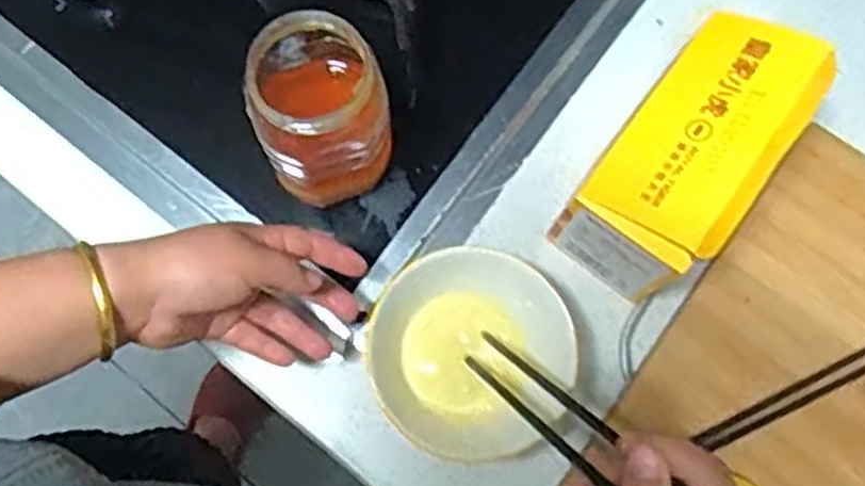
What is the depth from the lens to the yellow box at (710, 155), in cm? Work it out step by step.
Edges: (794, 28), (603, 282)
Real size across the line of sight ≈ 20.1 cm
Size in the image = √((794 - 603)² + (282 - 28)²) = 318 px
Focal length ≈ 840 px
Distance from the camera = focal length × real size / size in the image = 840 × 20.1 / 318 = 53.1 cm
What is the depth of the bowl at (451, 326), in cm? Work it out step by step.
Edges: (470, 246), (470, 464)
Real size across the line of sight ≈ 13.6 cm
Size in the image = 464 - 246 = 218 px
Distance from the camera = focal length × real size / size in the image = 840 × 13.6 / 218 = 52.4 cm
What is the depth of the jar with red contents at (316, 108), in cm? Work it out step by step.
Edges: (316, 10), (316, 207)
Real size across the line of sight ≈ 12.6 cm
Size in the image = 207 - 10 = 197 px
Distance from the camera = focal length × real size / size in the image = 840 × 12.6 / 197 = 53.7 cm
